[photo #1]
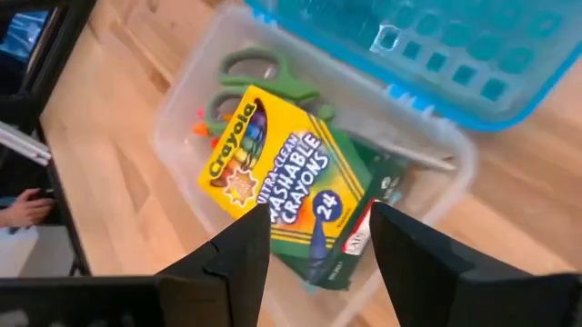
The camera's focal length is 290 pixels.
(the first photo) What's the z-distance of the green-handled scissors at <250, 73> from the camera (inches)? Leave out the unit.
9.5
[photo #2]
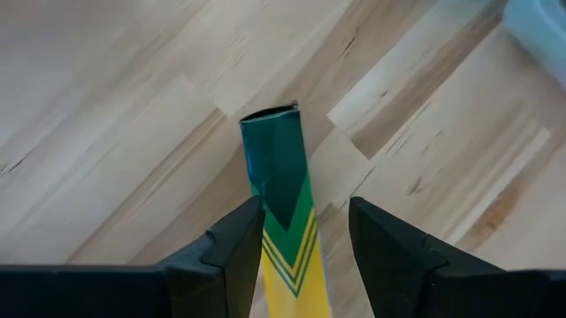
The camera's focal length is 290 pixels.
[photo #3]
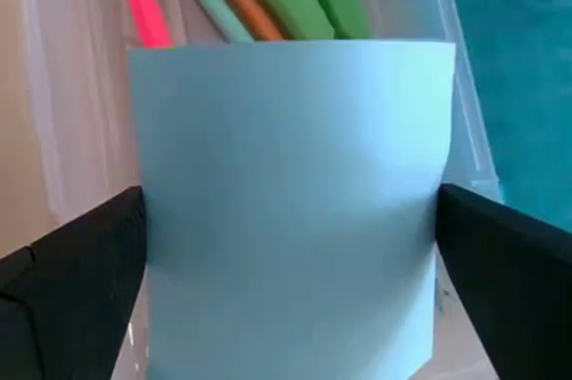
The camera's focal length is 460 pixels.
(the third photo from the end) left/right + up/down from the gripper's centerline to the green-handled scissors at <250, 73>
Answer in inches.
left: 1.9, up: 1.6
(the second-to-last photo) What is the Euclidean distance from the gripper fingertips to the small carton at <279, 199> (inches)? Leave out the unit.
1.7
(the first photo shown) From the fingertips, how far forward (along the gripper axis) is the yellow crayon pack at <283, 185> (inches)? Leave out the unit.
2.1
